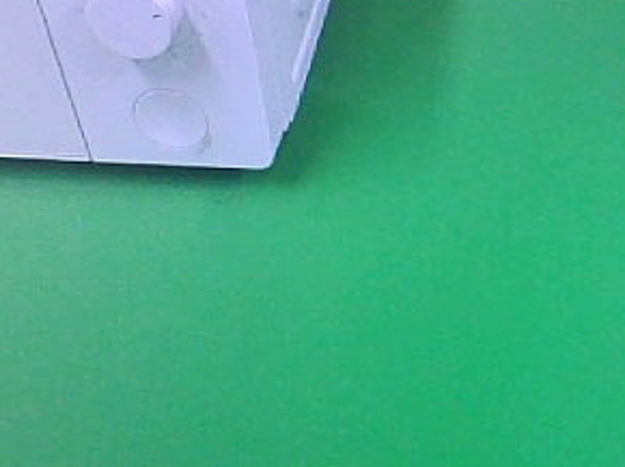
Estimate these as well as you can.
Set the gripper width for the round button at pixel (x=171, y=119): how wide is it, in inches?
1.3in.
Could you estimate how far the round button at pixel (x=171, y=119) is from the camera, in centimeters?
50.7cm.
